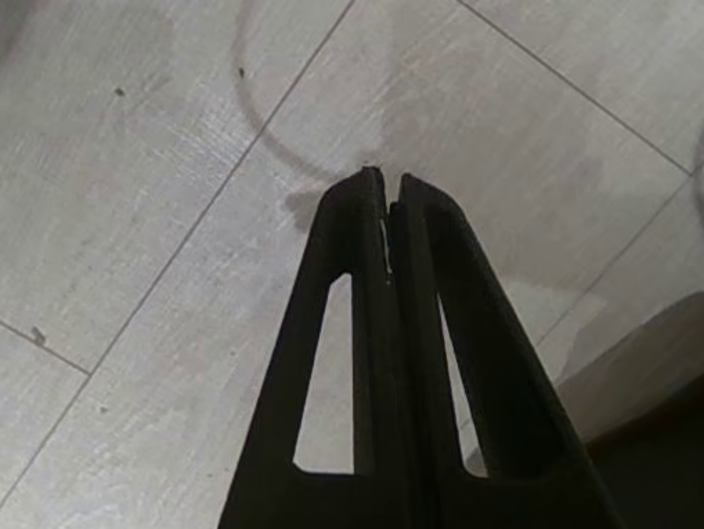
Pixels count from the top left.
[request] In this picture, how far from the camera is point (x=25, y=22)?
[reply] Somewhere near 41.7 centimetres.
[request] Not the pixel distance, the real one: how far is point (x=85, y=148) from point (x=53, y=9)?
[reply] ~6.9 centimetres
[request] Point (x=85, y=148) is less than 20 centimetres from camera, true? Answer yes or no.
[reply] no
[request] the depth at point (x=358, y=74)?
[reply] The depth is 43.4 centimetres.
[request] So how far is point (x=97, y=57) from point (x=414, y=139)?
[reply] That's roughly 15.9 centimetres.
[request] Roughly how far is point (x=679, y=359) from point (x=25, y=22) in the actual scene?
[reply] ~38.3 centimetres
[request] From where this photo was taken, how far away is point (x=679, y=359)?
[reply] 50.3 centimetres, roughly.
